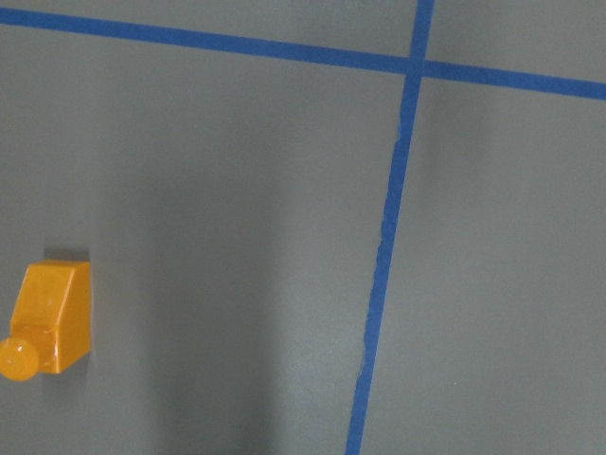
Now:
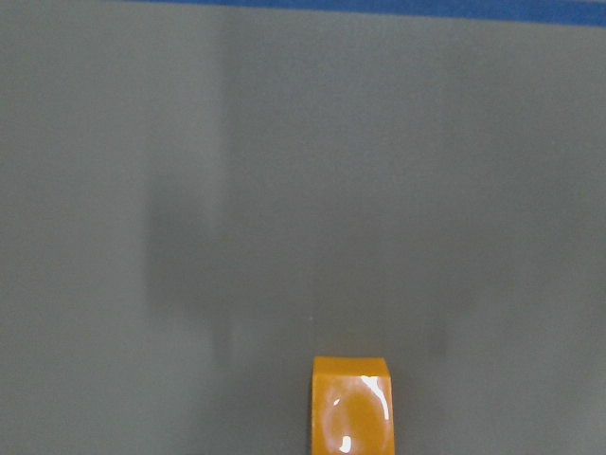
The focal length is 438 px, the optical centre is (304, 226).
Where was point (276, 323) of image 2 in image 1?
[19, 236]
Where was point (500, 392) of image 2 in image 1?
[162, 288]
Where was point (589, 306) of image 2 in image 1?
[217, 234]
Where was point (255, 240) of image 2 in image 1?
[5, 180]
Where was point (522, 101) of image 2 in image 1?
[173, 98]
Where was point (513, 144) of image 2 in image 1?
[168, 126]
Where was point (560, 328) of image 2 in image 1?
[199, 247]
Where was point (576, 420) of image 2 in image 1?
[211, 308]
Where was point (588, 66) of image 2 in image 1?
[214, 77]
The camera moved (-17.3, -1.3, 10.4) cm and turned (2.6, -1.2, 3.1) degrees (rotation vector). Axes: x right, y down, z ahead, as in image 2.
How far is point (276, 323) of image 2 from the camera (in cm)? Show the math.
Same point in image 1: (19, 236)
Lens distortion: small
Without the rotation = (19, 236) rotated by (-2.6, 1.2, -3.1) degrees = (33, 271)
Parallax in x = 33 - 276 = -243 px
Pixels from centre = 33 - 304 = -271 px
Depth = (focal length * move right - pixels from centre * move ahead) / parallax = (438 * (-17.3) - (-271) * 10.4) / (-243) = (-7577.4 - (-2818.4)) / (-243) = -4759 / (-243) = 19.6 cm
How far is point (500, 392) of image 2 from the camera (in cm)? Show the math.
Same point in image 1: (162, 288)
Lens distortion: small
Without the rotation = (162, 288) rotated by (-2.6, 1.2, -3.1) degrees = (175, 315)
Parallax in x = 175 - 500 = -325 px
Pixels from centre = 175 - 304 = -129 px
Depth = (focal length * move right - pixels from centre * move ahead) / parallax = (438 * (-17.3) - (-129) * 10.4) / (-325) = (-7577.4 - (-1341.6)) / (-325) = -6235.8 / (-325) = 19.2 cm
